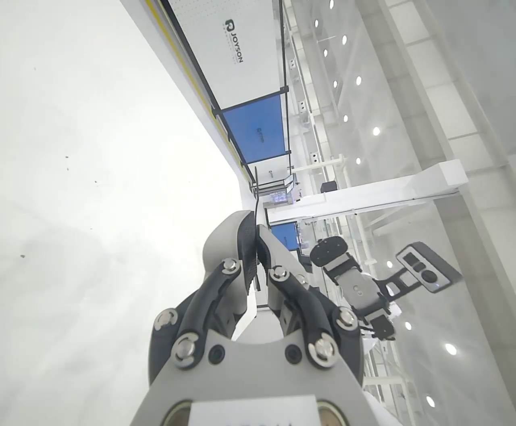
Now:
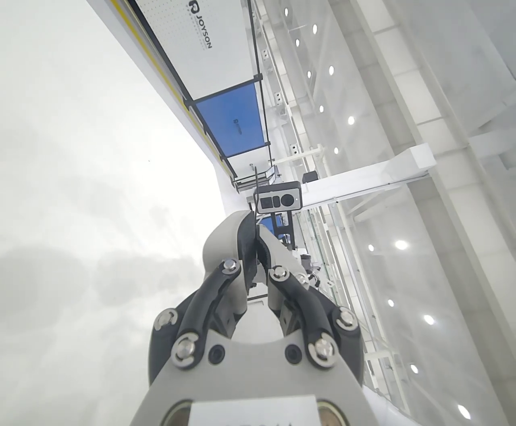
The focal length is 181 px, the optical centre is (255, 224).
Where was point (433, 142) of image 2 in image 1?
[466, 158]
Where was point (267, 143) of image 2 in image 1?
[288, 152]
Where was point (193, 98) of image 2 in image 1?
[221, 107]
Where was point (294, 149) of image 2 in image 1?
[314, 157]
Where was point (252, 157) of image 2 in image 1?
[272, 165]
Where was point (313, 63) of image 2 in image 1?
[340, 73]
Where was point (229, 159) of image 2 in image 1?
[249, 165]
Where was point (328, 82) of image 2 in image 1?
[355, 92]
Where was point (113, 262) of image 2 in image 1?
[157, 273]
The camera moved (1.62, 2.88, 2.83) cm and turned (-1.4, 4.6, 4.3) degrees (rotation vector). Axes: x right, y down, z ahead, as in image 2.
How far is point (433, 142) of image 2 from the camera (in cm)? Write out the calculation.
Match in image 1: (466, 158)
Lens distortion: too large to triangulate
Estimated depth ≈ 281.1 cm
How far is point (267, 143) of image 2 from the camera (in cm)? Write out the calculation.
Match in image 1: (288, 152)
Lens distortion: small
Without the rotation = (288, 152) rotated by (1.4, -4.6, -4.3) degrees = (268, 146)
Shift in y = 146 - 143 = 3 px, too small to triangulate
Estimated depth ≈ 304.7 cm
